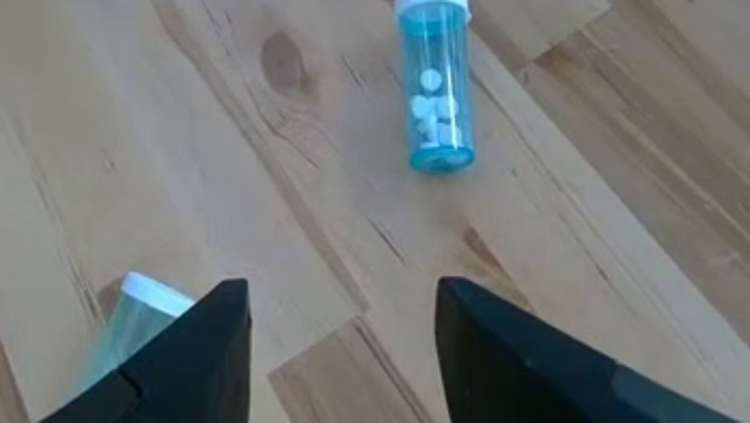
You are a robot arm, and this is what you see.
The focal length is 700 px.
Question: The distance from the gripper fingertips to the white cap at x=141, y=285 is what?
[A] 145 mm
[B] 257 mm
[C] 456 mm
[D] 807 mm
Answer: A

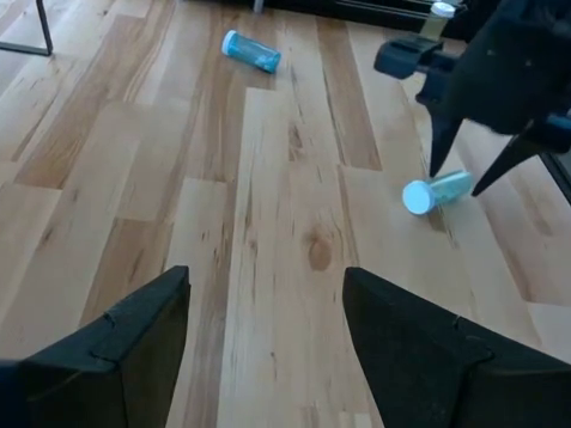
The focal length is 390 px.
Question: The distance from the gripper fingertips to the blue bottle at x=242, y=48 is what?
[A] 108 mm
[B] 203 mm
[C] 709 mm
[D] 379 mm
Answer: D

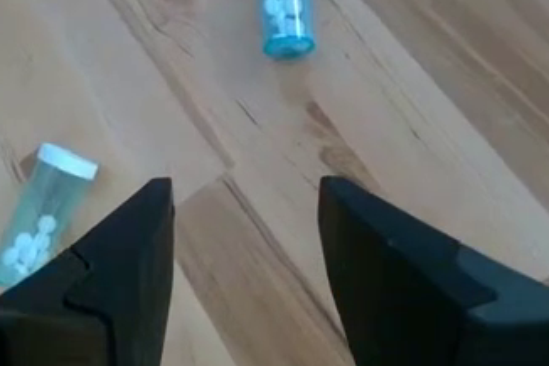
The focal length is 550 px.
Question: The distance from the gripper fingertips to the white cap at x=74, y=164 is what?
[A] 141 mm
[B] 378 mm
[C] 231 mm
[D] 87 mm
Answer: A

